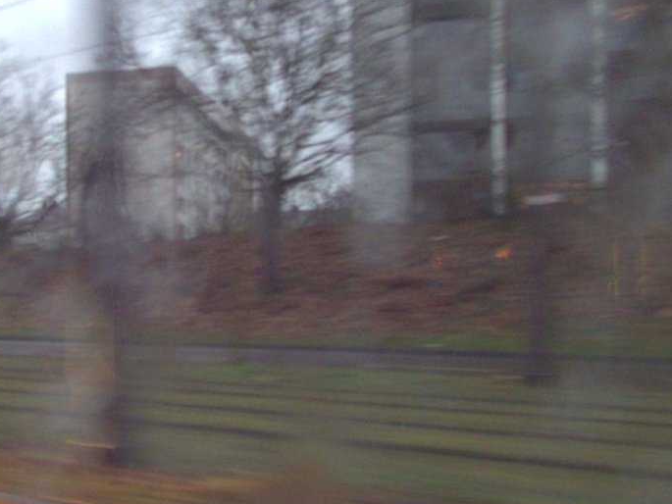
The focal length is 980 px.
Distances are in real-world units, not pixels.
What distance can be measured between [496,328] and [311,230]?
10.2 metres

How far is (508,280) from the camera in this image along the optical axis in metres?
27.9

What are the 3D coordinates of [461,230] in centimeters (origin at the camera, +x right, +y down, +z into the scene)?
(370, -62, 3175)

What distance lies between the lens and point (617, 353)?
22612mm

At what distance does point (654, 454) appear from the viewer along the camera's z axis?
8.48 meters

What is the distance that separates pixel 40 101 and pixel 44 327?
15048 mm

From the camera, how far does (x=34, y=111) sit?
44.6 m

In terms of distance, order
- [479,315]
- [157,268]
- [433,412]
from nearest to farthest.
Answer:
[433,412] < [479,315] < [157,268]

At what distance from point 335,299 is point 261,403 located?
685 inches

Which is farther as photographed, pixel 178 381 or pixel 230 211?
pixel 230 211

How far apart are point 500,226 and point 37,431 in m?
23.3

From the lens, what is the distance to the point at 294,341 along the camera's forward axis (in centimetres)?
2716

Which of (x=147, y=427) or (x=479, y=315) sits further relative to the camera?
(x=479, y=315)

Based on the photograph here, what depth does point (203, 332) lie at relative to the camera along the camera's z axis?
29295 millimetres

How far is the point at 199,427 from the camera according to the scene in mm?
9777

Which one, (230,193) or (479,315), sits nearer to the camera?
(479,315)

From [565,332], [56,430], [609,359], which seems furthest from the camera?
[565,332]

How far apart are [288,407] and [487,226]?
20278 millimetres

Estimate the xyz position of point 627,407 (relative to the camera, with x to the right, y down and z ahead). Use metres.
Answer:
(3.29, 1.77, 12.30)

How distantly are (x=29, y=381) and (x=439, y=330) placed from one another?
13.7 m

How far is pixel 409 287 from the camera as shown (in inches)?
1145

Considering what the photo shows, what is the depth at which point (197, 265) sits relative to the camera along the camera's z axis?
3447 centimetres

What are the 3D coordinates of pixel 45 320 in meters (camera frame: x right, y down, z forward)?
(-10.23, 2.32, 33.49)
